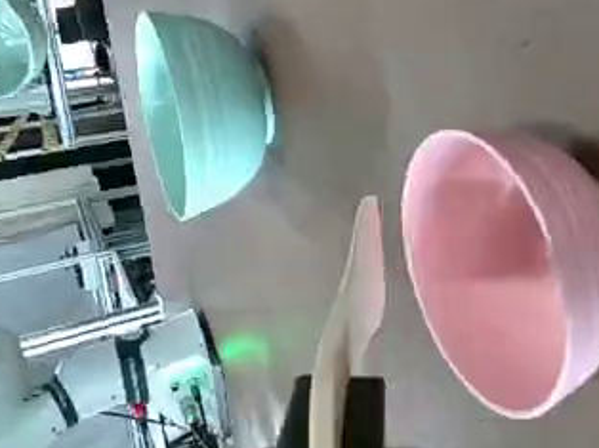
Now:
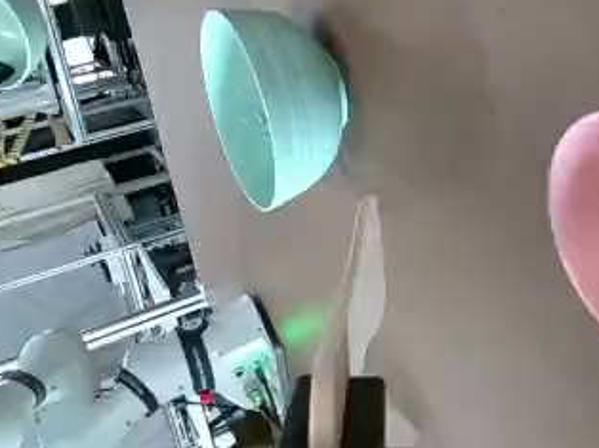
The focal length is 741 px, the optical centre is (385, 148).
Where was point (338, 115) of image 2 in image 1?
[262, 127]
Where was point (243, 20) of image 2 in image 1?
[170, 24]
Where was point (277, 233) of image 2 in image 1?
[218, 247]
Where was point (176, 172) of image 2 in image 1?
[140, 180]
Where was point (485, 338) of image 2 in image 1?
[380, 368]
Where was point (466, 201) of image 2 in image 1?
hidden
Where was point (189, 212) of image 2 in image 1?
[151, 221]
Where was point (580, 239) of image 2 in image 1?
[431, 266]
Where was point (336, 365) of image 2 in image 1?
on the gripper
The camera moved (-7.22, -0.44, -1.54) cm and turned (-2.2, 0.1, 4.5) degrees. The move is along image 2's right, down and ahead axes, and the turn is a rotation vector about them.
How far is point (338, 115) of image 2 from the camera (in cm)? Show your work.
Same point in image 1: (262, 127)
Lens distortion: small
With the camera's turn undone = (262, 127) rotated by (2.2, -0.1, -4.5) degrees = (258, 108)
Shift in x = 258 - 338 = -80 px
Pixels from centre = 258 - 385 = -127 px
Depth = (focal length * move right - pixels from centre * move ahead) / shift = (741 * (-7.22) - (-127) * (-1.54)) / (-80) = (-5350.02 - 195.58) / (-80) = -5545.6 / (-80) = 69.3 cm
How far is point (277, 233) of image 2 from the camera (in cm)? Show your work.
Same point in image 1: (218, 247)
Lens distortion: small
With the camera's turn undone = (218, 247) rotated by (2.2, -0.1, -4.5) degrees = (225, 231)
Shift in x = 225 - 277 = -52 px
Pixels from centre = 225 - 385 = -160 px
Depth = (focal length * move right - pixels from centre * move ahead) / shift = (741 * (-7.22) - (-160) * (-1.54)) / (-52) = (-5350.02 - 246.4) / (-52) = -5596.42 / (-52) = 107.6 cm
